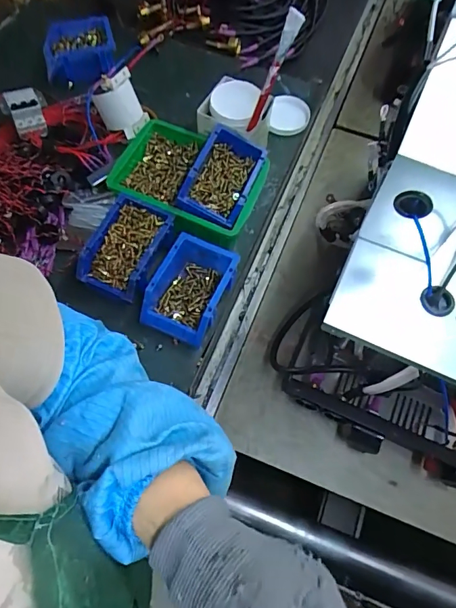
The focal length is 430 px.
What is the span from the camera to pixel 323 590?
226mm

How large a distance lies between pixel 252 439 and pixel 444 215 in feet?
1.407

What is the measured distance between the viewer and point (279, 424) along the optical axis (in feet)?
2.166

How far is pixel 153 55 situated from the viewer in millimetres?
919

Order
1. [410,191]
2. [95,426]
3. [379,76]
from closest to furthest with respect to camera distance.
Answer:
[95,426] < [410,191] < [379,76]

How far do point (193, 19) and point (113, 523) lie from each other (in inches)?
46.00

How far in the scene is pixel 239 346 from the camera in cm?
71.7

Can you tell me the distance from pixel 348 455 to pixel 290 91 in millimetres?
809

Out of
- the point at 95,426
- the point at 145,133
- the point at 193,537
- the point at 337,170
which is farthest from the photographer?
the point at 337,170

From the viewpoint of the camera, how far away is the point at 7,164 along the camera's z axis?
75.8 centimetres

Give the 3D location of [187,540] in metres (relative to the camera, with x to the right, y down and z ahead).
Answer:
(-0.023, 0.134, 0.241)

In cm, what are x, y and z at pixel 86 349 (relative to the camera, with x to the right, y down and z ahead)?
(-11.0, 3.5, 33.0)

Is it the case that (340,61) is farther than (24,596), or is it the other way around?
(340,61)

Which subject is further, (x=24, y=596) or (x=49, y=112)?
(x=49, y=112)

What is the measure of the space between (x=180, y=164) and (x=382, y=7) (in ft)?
3.031

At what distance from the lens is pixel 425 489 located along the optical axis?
2.044 ft

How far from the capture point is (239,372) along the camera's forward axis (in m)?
0.696

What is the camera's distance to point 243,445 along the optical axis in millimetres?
643

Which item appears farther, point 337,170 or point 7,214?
point 337,170

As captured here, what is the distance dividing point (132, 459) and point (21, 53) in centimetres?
120.0

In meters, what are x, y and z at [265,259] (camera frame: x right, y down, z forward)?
(0.070, -0.083, 0.794)

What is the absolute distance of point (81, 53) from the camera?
2.839 ft

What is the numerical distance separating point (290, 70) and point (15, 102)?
0.609 m
